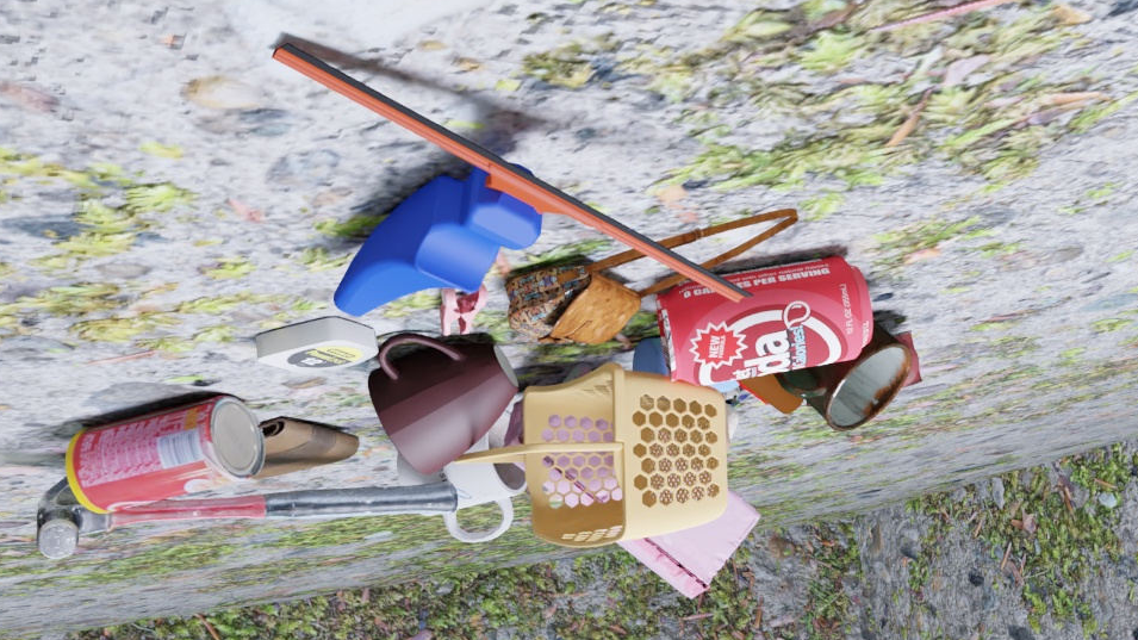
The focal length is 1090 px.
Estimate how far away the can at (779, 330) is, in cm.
76.8
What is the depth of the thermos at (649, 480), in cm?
131.6
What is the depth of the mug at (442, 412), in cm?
79.2
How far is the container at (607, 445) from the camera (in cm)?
82.8
